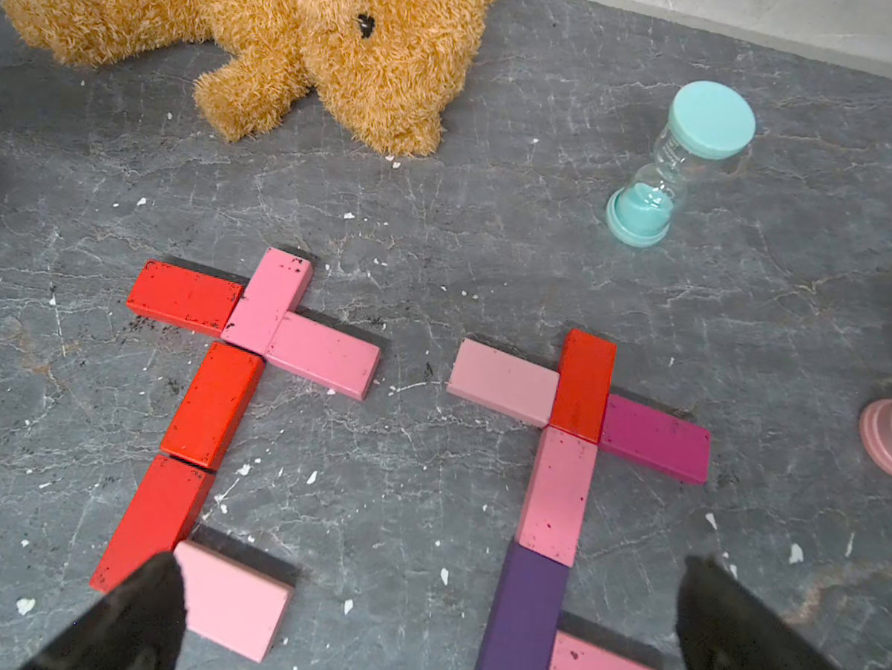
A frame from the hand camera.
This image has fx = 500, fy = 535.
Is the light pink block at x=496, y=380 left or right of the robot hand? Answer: Pretty sure it's right.
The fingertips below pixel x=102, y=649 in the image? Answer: No.
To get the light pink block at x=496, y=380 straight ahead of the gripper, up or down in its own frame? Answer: Shift down.
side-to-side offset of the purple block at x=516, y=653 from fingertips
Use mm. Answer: Estimate: 36 millimeters right.
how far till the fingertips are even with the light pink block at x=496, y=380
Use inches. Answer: Around 6.8 inches to go.
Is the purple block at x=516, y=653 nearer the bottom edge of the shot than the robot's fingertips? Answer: Yes.
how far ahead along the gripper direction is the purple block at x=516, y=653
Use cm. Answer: About 7.8 centimeters along the axis.
